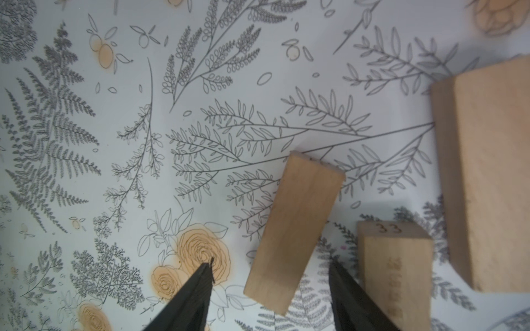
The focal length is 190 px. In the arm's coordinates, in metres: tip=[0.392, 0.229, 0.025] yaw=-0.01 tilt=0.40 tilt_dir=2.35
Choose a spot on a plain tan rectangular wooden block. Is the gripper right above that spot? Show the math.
Plain tan rectangular wooden block: pixel (481, 101)
Where the gripper would land: (268, 272)
Offset right in the image ≈ 0.072 m
Offset up in the image ≈ 0.077 m
Image right, in the arm's axes = (cos(yaw), sin(yaw)) = (cos(-0.01), sin(-0.01)) = (1.000, -0.010)
Image up, in the arm's axes = (-sin(yaw), cos(yaw)) = (0.010, 1.000)
Move = offset right × image right + offset up × image up = 0.072 × (1.000, -0.010) + 0.077 × (0.010, 1.000) = (0.073, 0.076) m
Goal = tip + move = (0.392, 0.229) + (0.073, 0.076) = (0.465, 0.305) m
Length of the move = √(0.073² + 0.076²) = 0.105 m
Lined up (within 0.02 m)? 0.105 ≥ 0.02, so no
